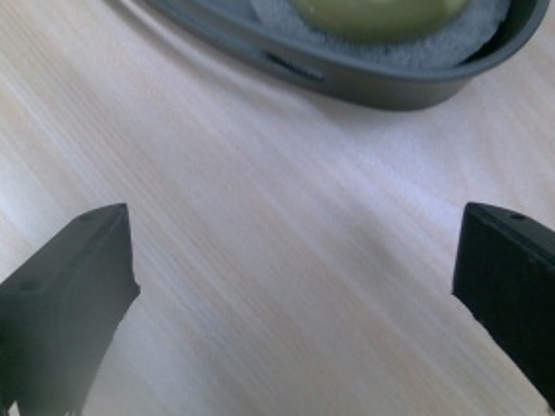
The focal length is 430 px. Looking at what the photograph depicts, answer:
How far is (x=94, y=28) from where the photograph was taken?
0.156 metres

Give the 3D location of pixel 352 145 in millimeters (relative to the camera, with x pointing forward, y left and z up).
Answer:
(153, -27, 22)

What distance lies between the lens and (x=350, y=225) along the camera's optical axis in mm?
154

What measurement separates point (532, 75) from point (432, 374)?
4.35 inches

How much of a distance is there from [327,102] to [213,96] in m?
0.041

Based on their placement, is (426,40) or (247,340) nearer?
(426,40)

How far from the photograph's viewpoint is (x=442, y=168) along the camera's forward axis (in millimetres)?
153

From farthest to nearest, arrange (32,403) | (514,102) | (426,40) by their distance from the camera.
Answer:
(514,102)
(426,40)
(32,403)

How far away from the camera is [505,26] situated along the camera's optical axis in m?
0.122

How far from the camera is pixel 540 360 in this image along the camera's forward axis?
0.252 ft

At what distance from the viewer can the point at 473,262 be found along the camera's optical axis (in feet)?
0.310

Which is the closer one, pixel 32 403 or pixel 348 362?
pixel 32 403

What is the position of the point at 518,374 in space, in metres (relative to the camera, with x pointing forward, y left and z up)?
(0.154, -0.085, -0.058)

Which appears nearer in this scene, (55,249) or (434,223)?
(55,249)

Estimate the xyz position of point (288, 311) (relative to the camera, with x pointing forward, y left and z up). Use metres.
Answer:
(0.156, -0.004, -0.038)

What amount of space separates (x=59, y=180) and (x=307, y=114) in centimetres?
9.7

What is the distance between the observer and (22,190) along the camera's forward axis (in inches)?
6.25

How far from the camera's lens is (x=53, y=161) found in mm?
158

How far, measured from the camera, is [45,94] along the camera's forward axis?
157 mm

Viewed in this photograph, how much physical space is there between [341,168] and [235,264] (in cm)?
5.2

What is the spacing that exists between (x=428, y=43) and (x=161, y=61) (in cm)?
9.3

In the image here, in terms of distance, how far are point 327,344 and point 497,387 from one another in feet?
0.200

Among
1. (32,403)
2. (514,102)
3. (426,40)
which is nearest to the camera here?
(32,403)
